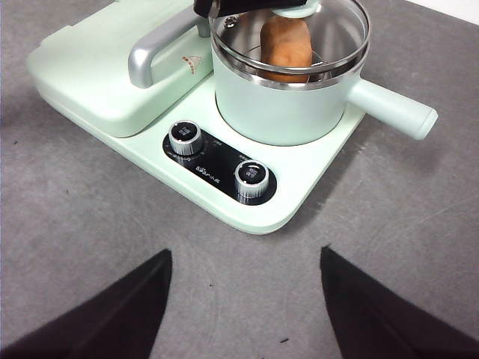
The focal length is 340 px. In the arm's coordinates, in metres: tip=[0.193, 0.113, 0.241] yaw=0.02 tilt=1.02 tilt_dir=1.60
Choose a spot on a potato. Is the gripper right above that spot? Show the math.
Potato: pixel (284, 45)
Spot straight below the gripper: below the image
Gap right in the image ≈ 0.035 m
Gap up in the image ≈ 0.252 m
Image right, in the arm's axes = (cos(yaw), sin(yaw)) = (cos(0.02), sin(0.02)) = (1.000, 0.020)
Image up, in the arm's axes = (-sin(yaw), cos(yaw)) = (-0.020, 1.000)
Move = gap right × image right + gap up × image up = 0.035 × (1.000, 0.020) + 0.252 × (-0.020, 1.000) = (0.030, 0.253) m
Goal = tip + move = (0.193, 0.113) + (0.030, 0.253) = (0.223, 0.366) m
Length of the move = √(0.030² + 0.253²) = 0.255 m
Lined up (within 0.02 m)? 0.255 ≥ 0.02, so no
